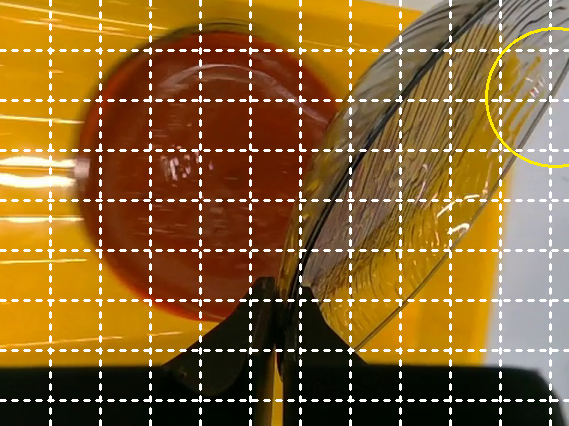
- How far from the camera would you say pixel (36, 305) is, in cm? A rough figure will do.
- 26 cm.
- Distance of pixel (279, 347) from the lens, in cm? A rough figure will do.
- 11 cm.
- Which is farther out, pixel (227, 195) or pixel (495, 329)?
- Pixel (495, 329).
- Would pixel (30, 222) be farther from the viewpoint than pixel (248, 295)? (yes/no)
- Yes.
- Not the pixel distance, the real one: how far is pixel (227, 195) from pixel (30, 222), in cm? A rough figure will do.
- 11 cm.
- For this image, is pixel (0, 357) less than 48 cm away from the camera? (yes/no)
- Yes.
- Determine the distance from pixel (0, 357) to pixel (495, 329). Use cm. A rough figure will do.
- 37 cm.
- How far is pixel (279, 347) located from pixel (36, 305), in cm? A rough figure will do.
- 21 cm.
